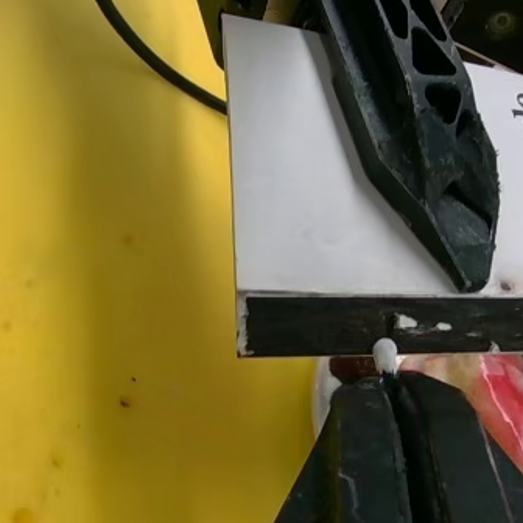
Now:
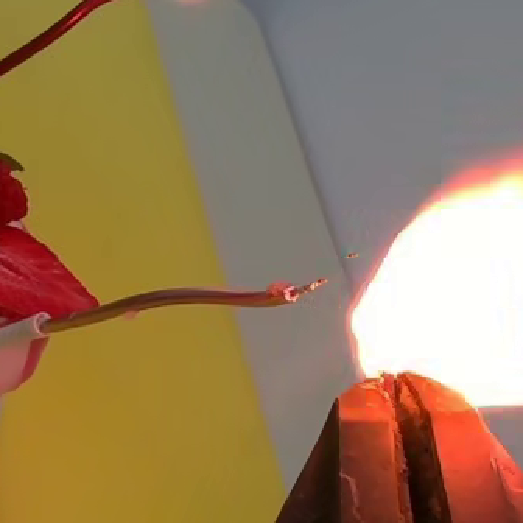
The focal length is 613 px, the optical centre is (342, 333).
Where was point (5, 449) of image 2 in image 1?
out of view
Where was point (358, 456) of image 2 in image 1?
on the gripper
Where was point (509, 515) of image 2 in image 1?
on the gripper
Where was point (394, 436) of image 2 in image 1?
on the gripper
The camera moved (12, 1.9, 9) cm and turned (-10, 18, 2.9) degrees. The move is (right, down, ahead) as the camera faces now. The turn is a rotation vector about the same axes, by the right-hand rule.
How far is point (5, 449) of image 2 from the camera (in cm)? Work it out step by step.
Same point in image 1: out of view, so can't triangulate
Depth by eye ≈ 23.6 cm
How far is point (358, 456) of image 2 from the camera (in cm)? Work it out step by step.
Same point in image 1: it moves with the camera, so can't triangulate
Depth by eye ≈ 7.2 cm
